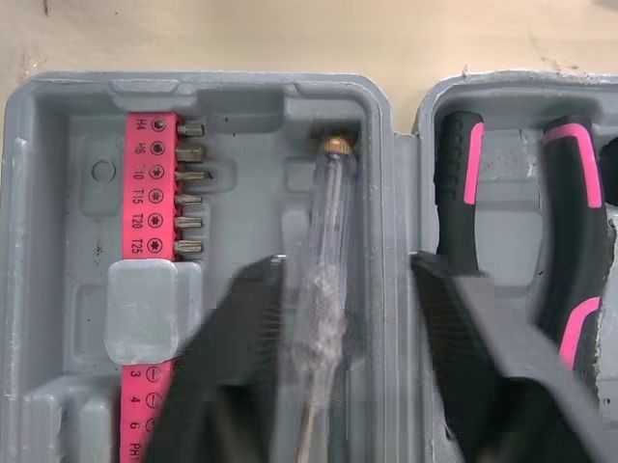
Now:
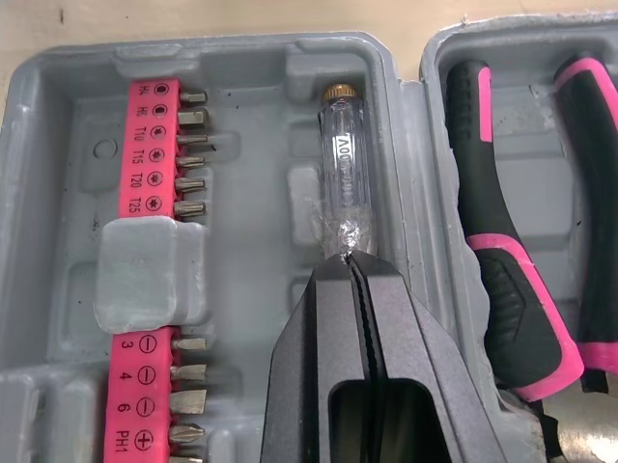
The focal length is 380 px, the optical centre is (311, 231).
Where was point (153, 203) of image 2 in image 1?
[154, 244]
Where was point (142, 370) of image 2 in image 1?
[149, 396]
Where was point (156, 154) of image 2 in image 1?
[156, 195]
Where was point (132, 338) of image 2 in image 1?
[140, 368]
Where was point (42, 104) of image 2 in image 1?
[39, 135]
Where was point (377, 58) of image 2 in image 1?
[375, 110]
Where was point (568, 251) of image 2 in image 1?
[526, 298]
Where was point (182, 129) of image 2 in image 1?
[179, 165]
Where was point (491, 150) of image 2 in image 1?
[472, 212]
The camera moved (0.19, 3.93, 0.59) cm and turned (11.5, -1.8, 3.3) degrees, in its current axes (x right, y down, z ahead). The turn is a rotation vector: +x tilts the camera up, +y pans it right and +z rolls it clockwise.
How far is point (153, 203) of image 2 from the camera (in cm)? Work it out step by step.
Same point in image 1: (154, 244)
Lens distortion: small
Without the rotation = (154, 244) rotated by (-11.5, 1.8, -3.3) degrees = (167, 330)
Disparity in y = 330 - 203 = 127 px
Pixels from centre = 330 - 231 = 99 px
Depth = (focal length * move down - pixels from centre * move ahead) / disparity = (380 * 3.93 - 99 * 0.59) / 127 = (1493.4 - 58.41) / 127 = 1434.99 / 127 = 11.3 cm
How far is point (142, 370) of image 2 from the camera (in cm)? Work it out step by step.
Same point in image 1: (149, 396)
Lens distortion: small
Without the rotation = (149, 396) rotated by (-11.5, 1.8, -3.3) degrees = (157, 504)
Disparity in y = 504 - 370 = 134 px
Pixels from centre = 504 - 231 = 273 px
Depth = (focal length * move down - pixels from centre * move ahead) / disparity = (380 * 3.93 - 273 * 0.59) / 134 = (1493.4 - 161.07) / 134 = 1332.33 / 134 = 9.9 cm
